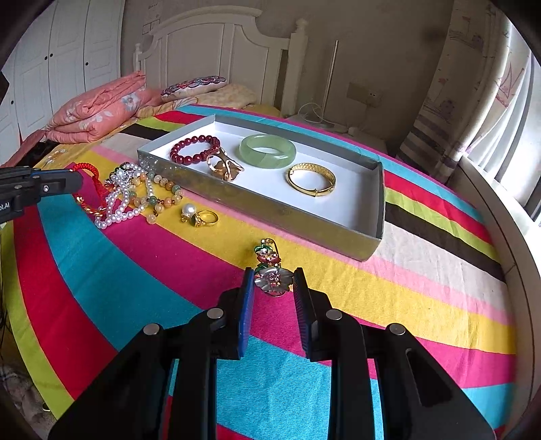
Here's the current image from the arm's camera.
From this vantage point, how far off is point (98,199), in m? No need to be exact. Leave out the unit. 0.19
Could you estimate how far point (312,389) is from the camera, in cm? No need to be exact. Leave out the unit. 10
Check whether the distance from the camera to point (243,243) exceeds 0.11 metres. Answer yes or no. Yes.
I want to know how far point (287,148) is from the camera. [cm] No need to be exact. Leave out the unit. 28
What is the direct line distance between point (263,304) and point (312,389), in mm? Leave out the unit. 69
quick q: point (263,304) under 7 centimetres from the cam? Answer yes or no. No.
